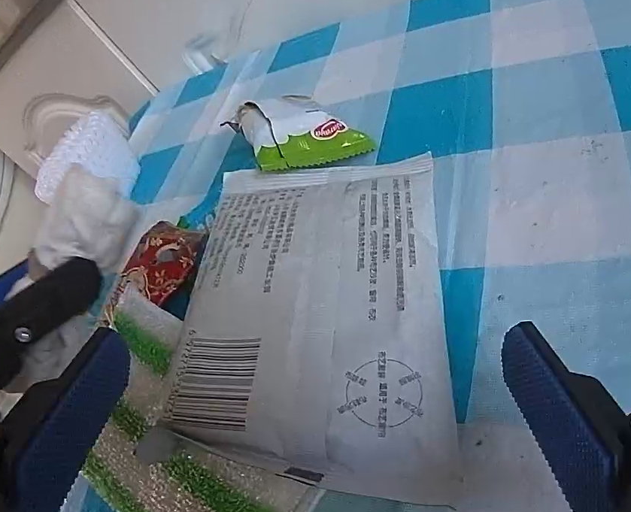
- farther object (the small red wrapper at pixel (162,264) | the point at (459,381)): The small red wrapper at pixel (162,264).
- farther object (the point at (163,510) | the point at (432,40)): The point at (432,40).
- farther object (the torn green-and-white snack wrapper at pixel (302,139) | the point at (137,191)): The point at (137,191).
